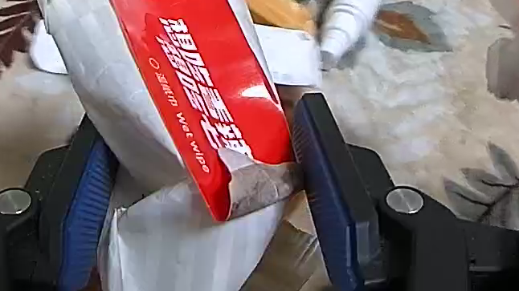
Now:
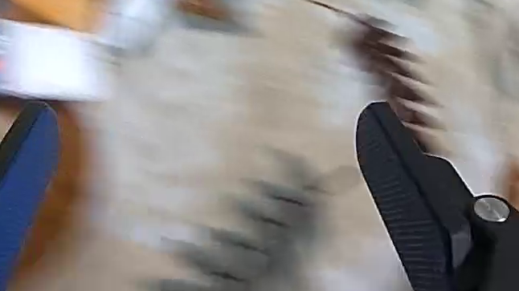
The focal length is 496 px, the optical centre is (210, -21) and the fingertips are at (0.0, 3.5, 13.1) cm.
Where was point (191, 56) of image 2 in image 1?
[398, 68]
